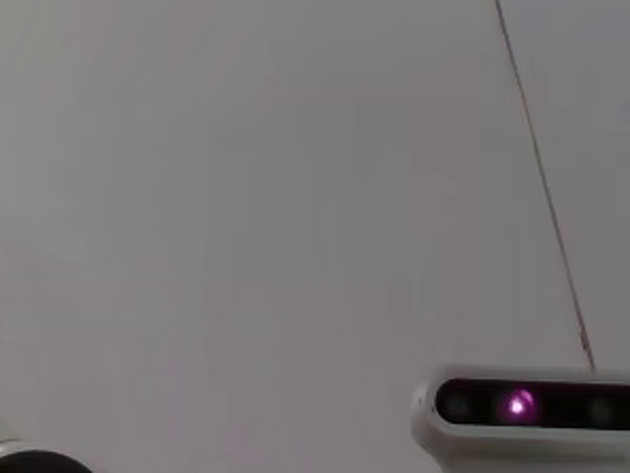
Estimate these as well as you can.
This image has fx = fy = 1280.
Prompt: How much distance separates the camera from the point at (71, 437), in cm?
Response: Approximately 84.2cm

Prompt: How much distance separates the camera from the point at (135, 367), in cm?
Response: Approximately 84.6cm

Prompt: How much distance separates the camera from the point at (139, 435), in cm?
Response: Approximately 84.1cm

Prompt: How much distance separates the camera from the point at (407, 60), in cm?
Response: Approximately 85.6cm

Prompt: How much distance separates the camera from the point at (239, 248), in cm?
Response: Approximately 85.1cm

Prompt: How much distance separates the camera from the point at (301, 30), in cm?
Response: Approximately 86.3cm

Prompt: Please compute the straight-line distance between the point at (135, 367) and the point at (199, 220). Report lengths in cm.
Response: Approximately 10.3cm

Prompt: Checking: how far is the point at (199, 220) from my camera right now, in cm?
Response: Approximately 85.4cm

